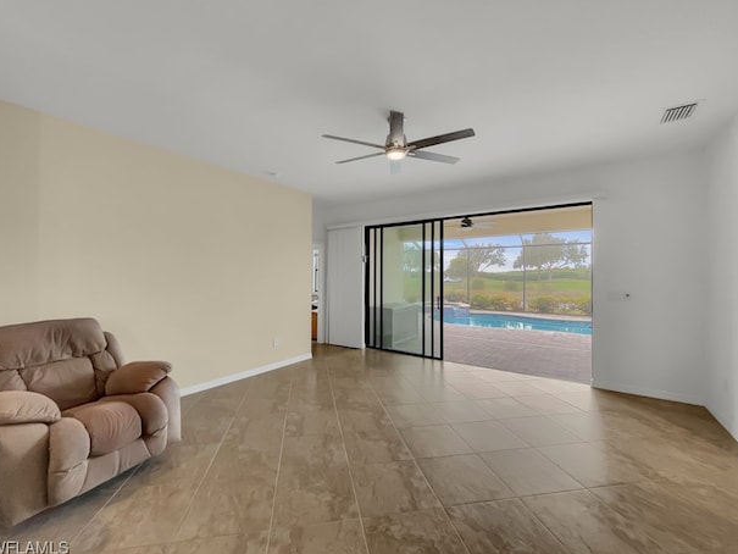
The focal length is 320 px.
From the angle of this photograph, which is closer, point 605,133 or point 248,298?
point 605,133

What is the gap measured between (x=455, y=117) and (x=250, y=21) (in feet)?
5.51

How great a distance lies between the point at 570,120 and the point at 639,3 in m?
1.27

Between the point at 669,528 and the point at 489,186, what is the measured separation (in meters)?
3.89

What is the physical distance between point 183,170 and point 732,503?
16.8 ft

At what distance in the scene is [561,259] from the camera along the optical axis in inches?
393

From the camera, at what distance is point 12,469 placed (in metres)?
1.58

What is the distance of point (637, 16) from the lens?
163 cm

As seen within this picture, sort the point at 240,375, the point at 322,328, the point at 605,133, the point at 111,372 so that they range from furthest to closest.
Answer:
1. the point at 322,328
2. the point at 240,375
3. the point at 605,133
4. the point at 111,372

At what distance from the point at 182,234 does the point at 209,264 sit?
0.44 meters

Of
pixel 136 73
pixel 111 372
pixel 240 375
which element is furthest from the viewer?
pixel 240 375

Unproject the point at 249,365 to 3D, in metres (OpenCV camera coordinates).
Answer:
(-1.58, 1.17, 4.22)

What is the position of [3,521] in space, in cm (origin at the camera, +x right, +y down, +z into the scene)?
(-184, 123, 160)

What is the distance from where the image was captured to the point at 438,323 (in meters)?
5.30

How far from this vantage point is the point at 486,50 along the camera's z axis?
1877 mm

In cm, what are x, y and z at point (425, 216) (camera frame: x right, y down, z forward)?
(89, -96, 509)

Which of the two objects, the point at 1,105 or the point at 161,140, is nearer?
the point at 1,105

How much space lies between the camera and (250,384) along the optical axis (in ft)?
12.8

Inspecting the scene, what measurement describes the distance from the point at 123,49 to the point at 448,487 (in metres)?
3.30

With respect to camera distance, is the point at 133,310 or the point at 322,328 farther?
the point at 322,328

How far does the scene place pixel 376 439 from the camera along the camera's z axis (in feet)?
8.55

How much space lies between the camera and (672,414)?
3.14 metres

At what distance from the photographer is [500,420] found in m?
2.98
